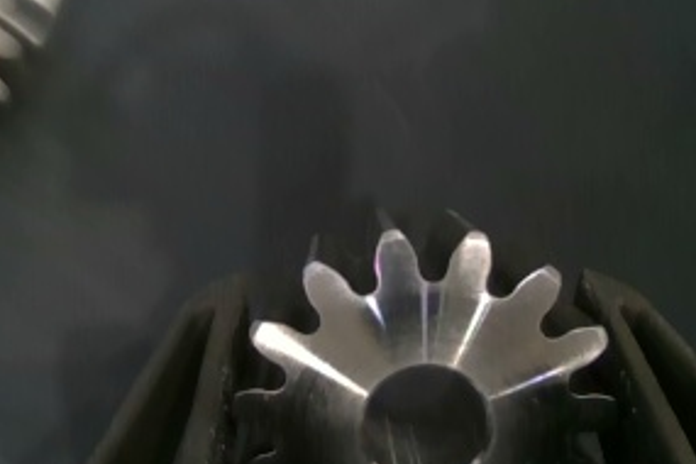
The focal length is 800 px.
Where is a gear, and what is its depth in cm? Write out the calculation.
Location: (418, 418)
Edge pixels: (237, 407), (601, 418)
Apparent size = √((601 − 237)² + (418 − 407)²) = 364 px
Real size ≈ 4.6 cm
Distance from the camera = focal length × real size ÷ apparent size = 800 × 4.6 ÷ 364 = 10.1 cm
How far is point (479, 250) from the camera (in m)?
0.097
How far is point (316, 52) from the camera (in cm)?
17.4
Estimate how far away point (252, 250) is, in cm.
18.5
